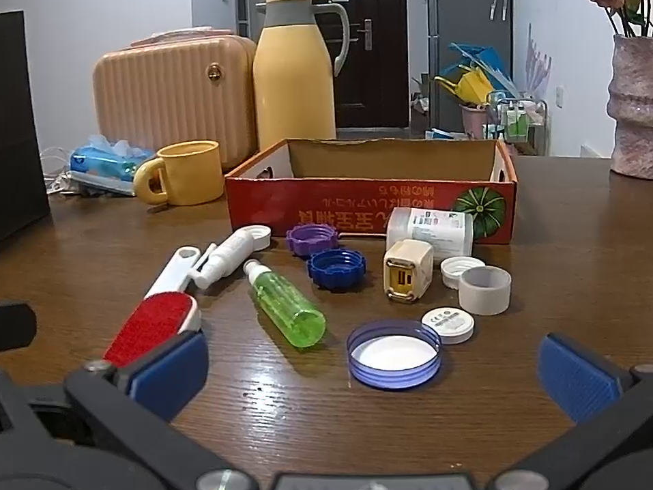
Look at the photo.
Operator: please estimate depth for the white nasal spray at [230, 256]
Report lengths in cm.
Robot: 48.8cm
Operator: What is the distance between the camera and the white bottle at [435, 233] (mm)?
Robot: 487mm
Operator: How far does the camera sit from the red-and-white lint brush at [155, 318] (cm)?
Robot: 36.3cm
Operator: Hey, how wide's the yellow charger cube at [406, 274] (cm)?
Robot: 4.4cm
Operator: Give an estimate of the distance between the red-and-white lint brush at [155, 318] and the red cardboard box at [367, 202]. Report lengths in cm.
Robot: 26.5cm
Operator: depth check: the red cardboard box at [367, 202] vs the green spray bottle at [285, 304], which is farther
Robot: the red cardboard box
